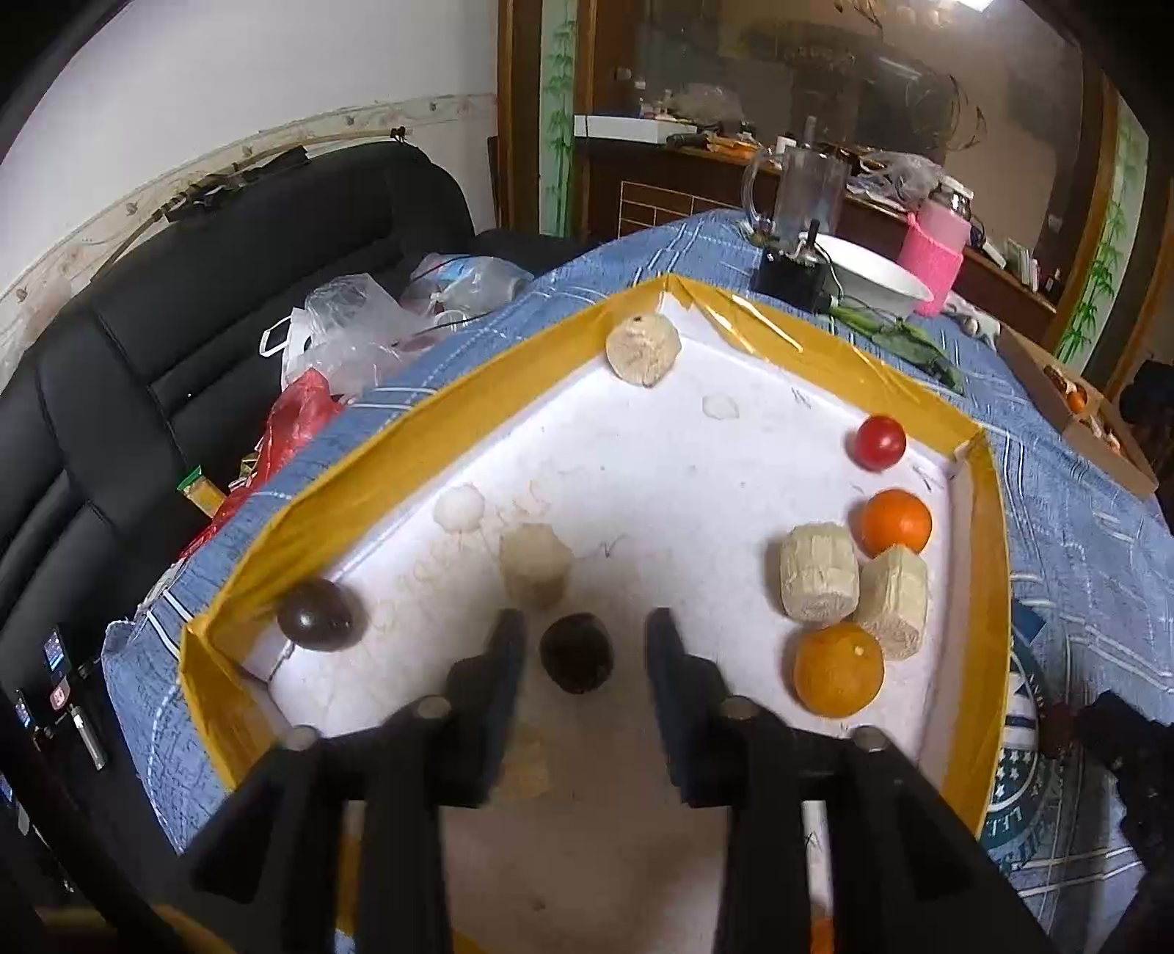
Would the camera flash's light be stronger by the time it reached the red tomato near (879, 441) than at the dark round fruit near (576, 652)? No.
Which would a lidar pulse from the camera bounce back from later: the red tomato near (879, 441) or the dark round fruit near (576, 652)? The red tomato.
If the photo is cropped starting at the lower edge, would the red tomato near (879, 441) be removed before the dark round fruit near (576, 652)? No.
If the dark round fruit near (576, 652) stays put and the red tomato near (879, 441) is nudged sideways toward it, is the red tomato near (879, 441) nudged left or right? Left.
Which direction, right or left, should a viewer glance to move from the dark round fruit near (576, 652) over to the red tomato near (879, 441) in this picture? Right.
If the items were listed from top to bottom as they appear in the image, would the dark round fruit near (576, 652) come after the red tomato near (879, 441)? Yes.
